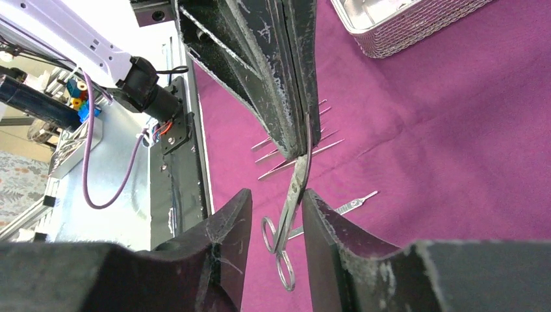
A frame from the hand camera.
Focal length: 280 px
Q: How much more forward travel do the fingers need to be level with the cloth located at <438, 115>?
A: The cloth located at <438, 115> is 0.155 metres ahead.
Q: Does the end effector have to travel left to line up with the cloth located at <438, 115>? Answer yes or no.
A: no
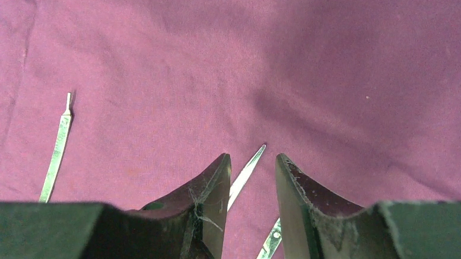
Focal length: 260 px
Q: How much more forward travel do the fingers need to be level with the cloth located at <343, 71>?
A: The cloth located at <343, 71> is 0.069 metres ahead.
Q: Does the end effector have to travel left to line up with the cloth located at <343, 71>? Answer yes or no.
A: no
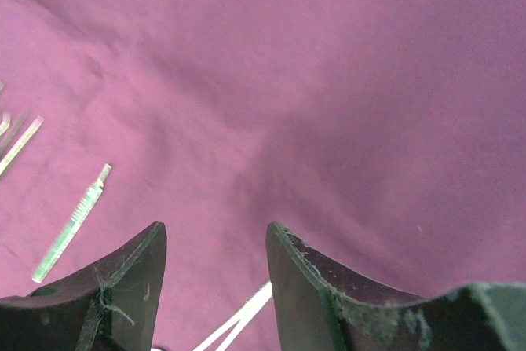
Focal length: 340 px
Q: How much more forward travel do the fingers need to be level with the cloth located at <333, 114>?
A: The cloth located at <333, 114> is 0.120 metres ahead.
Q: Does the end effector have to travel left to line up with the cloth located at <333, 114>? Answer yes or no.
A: no
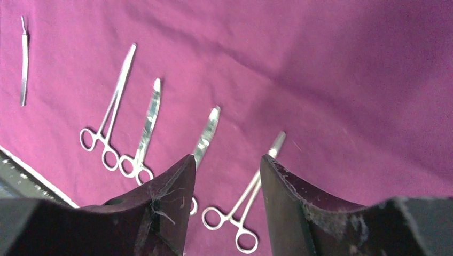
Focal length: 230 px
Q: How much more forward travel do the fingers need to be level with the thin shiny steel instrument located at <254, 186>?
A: The thin shiny steel instrument located at <254, 186> is 0.023 metres ahead.
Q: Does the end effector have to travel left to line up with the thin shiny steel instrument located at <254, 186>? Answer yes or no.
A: no
